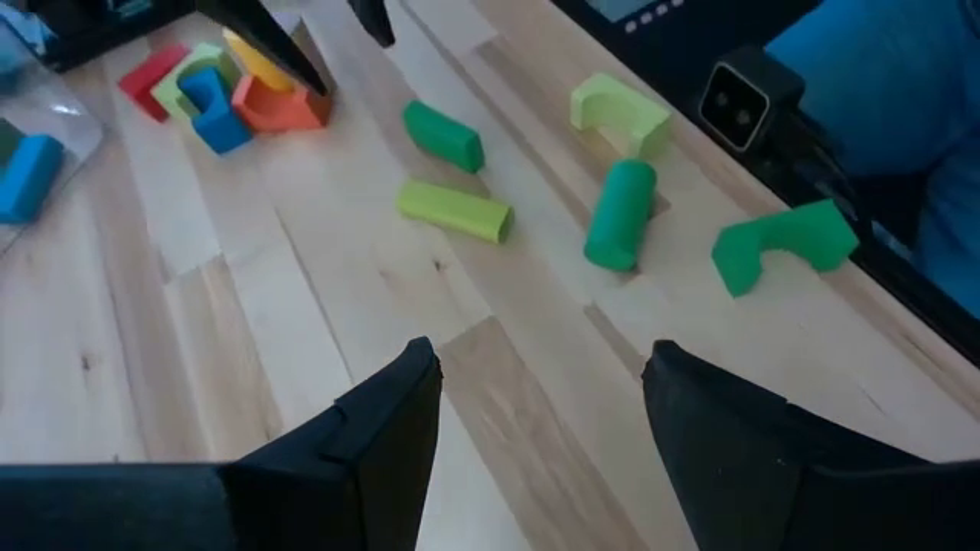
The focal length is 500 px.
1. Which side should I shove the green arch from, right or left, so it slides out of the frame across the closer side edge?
left
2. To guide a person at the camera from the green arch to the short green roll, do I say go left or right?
left
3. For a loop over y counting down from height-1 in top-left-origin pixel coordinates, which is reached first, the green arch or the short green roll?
the green arch
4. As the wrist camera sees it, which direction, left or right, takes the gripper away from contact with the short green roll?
right
